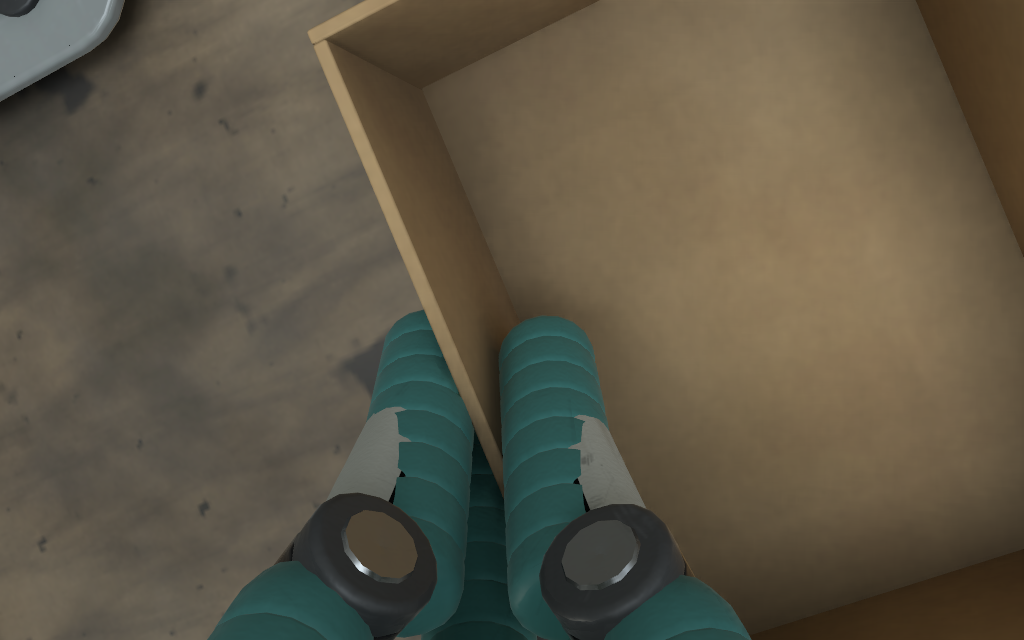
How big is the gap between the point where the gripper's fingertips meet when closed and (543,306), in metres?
0.03

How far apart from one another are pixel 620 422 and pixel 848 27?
7.2 cm

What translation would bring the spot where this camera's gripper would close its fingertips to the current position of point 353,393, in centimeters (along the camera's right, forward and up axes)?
(-4.1, 12.7, -0.7)

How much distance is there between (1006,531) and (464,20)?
11.4 centimetres

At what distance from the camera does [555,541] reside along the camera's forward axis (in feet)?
0.30

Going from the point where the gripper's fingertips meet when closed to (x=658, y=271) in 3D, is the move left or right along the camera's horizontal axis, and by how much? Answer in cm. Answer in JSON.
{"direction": "right", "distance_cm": 2.8}

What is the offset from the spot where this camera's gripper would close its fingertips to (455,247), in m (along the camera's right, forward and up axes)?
(-0.005, 0.006, 0.025)

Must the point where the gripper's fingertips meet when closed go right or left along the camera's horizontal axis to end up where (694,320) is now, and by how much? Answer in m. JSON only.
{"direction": "right", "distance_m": 0.033}

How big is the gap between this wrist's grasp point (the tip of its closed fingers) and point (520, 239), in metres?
0.04

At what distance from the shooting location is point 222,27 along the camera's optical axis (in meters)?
0.25

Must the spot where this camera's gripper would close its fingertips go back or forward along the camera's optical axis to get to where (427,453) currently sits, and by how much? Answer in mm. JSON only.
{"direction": "back", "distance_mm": 25}

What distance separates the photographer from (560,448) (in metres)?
0.11

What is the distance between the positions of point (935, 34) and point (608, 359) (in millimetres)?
70

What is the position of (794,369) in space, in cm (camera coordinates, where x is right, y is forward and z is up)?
(4.5, 14.8, -0.8)

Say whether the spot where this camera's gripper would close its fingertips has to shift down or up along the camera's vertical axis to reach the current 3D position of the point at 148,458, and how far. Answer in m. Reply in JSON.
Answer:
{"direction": "down", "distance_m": 0.027}

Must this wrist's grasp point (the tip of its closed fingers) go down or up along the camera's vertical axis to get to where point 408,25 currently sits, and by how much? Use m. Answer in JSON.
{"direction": "up", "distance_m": 0.054}

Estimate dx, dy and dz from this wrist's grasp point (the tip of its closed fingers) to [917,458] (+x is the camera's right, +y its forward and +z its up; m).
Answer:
(0.068, 0.016, -0.008)

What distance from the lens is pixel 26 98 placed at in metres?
0.27

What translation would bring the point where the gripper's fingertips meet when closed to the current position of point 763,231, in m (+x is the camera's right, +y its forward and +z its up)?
(0.044, 0.018, 0.028)

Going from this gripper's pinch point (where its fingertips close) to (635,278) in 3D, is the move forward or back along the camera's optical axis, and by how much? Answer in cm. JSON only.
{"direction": "forward", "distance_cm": 2.3}
